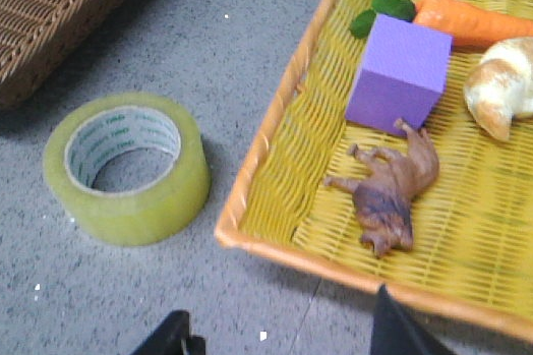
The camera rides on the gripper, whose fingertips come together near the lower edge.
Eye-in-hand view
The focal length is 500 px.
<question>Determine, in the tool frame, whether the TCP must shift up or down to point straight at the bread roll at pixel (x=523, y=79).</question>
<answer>up</answer>
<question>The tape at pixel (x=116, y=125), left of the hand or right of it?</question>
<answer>left</answer>
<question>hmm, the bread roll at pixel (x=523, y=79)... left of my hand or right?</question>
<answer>right</answer>
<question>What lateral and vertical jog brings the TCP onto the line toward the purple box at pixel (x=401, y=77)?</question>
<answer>right 8.5 cm; up 3.1 cm</answer>
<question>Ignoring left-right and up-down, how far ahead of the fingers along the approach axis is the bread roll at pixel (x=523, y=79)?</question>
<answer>about 29.5 cm</answer>
